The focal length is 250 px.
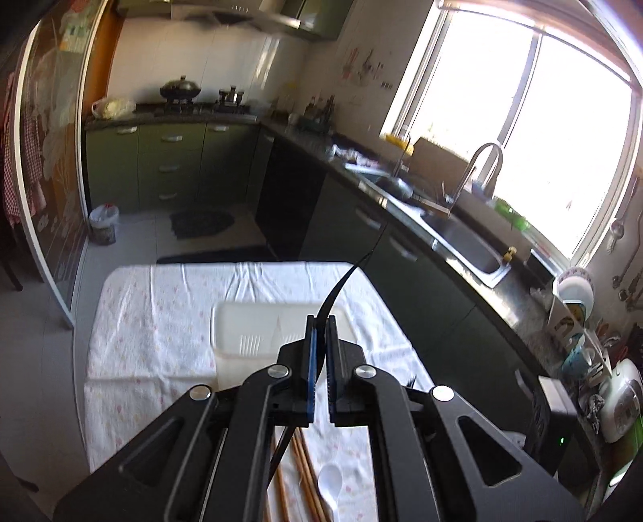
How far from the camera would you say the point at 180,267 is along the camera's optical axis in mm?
443

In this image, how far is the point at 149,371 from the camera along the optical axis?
0.887 ft

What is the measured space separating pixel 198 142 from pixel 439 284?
1.649 metres

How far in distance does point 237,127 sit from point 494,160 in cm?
162.4

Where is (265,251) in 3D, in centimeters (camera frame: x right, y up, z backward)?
(-37.3, 8.0, -167.1)

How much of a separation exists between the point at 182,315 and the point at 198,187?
159.5 centimetres

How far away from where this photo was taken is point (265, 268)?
0.521 m

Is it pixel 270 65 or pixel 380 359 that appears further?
pixel 270 65

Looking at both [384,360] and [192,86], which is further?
[192,86]

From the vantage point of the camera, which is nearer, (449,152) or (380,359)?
(380,359)

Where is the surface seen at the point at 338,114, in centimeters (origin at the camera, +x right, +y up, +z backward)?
(14.6, 116.7, -168.3)

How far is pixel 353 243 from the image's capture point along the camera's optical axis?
984 millimetres

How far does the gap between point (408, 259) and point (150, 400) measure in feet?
2.534

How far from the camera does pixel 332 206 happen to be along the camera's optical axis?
3.474ft

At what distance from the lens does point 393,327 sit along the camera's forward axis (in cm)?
50.1

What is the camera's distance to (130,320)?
1.036 feet

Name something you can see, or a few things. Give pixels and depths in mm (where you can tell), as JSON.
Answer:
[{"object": "black plastic fork", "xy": [342, 283]}, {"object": "white spoon", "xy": [330, 482]}, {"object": "sink", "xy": [466, 241], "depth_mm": 974}]

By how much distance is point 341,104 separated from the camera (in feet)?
5.360
